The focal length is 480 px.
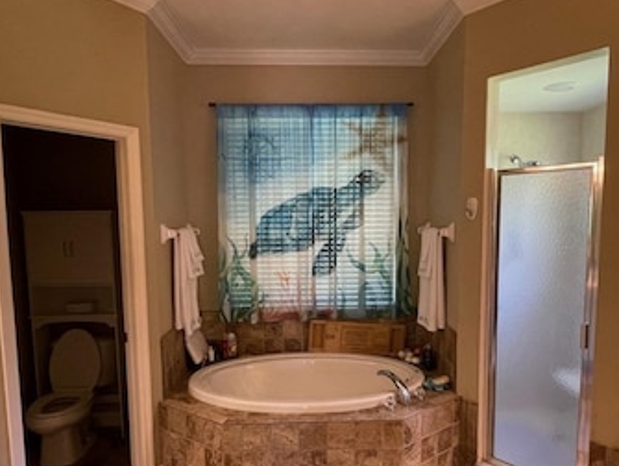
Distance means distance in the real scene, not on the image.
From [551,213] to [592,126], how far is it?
172cm

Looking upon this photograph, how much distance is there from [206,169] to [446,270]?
6.19ft

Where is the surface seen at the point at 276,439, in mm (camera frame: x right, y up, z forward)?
(-172, -1126, 2523)

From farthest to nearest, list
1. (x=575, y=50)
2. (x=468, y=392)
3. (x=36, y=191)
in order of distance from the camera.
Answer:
1. (x=36, y=191)
2. (x=468, y=392)
3. (x=575, y=50)

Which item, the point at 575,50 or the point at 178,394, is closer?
the point at 575,50

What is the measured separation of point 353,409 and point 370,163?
180cm

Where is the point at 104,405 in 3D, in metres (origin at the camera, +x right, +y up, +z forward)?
(-1.59, -1.37, 3.73)

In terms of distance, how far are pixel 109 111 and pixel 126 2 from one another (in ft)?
1.96

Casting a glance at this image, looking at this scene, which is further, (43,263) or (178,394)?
(43,263)

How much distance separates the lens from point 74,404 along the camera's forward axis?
10.7 feet

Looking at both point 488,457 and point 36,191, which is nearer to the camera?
point 488,457

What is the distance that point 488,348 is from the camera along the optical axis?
2725 millimetres

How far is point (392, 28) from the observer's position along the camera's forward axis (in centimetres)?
321

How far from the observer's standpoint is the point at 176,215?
129 inches

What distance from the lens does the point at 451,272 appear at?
120 inches

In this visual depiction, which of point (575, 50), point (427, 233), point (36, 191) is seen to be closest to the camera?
point (575, 50)

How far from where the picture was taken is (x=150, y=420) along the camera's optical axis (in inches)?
109

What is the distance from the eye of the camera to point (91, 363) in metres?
3.62

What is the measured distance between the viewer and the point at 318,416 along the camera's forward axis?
2562 mm

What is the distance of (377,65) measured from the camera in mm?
3650

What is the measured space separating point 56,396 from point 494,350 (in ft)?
9.80

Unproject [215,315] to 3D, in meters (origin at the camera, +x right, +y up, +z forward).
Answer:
(-0.70, -0.64, 3.64)

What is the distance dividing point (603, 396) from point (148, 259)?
8.18 ft
